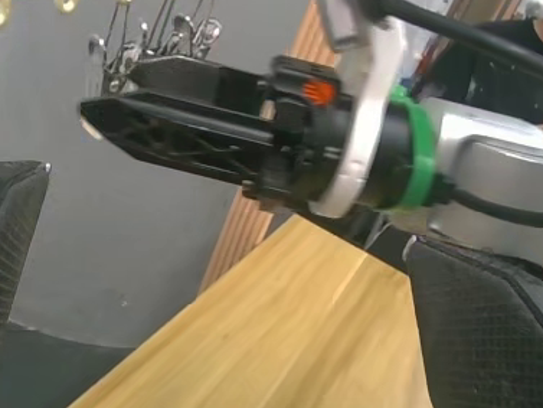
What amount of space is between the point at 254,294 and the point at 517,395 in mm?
500

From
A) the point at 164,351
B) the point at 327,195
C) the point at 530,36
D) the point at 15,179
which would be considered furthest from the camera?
the point at 530,36

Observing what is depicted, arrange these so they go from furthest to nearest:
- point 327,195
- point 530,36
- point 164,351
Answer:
point 530,36, point 164,351, point 327,195

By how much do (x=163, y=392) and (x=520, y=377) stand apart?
0.391 m

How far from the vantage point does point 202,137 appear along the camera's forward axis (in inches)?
8.27

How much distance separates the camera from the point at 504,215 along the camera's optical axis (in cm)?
23.8

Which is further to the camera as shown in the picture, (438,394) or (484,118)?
(484,118)

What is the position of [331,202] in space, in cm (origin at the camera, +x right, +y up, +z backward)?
(2.3, 0.1, -23.1)

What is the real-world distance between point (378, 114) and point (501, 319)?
15.1 cm

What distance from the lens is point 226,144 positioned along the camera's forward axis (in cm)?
21.3

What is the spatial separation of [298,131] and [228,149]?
0.028 meters

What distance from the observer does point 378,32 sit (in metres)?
0.209

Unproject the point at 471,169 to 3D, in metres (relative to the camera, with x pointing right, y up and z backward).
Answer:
(0.081, 0.014, -0.244)

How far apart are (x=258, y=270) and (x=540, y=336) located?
53.9 cm

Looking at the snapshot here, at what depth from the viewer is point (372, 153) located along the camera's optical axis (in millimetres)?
227

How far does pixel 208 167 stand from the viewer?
220mm

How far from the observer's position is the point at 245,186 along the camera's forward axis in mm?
229

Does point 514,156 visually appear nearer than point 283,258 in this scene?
Yes

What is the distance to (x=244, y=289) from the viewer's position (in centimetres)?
57.4

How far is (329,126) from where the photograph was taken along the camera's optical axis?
22.1 centimetres

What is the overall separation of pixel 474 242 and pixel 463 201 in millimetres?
24

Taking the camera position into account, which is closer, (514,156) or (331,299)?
(514,156)

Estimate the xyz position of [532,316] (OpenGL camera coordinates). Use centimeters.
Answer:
(3.3, -1.5, -7.8)
